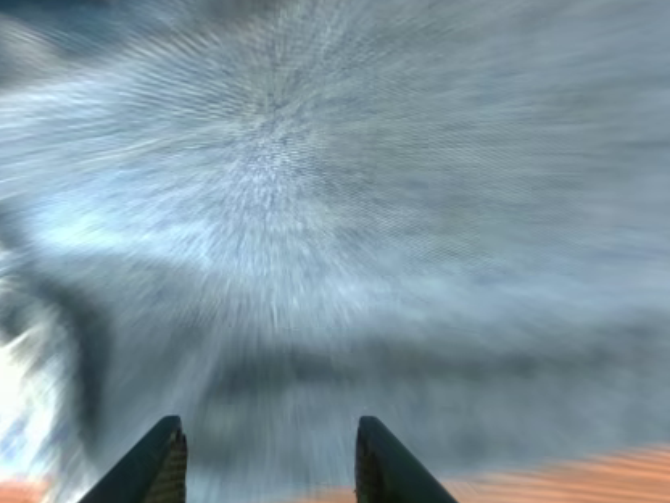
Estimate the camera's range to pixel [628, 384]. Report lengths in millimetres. 240
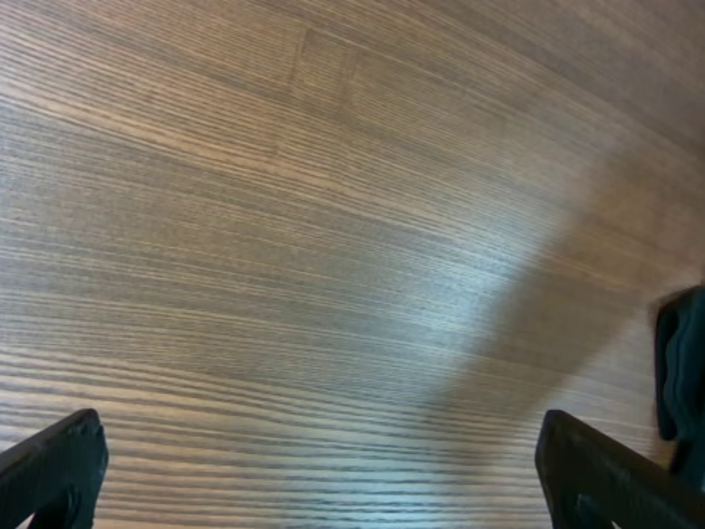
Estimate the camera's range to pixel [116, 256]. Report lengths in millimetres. 254
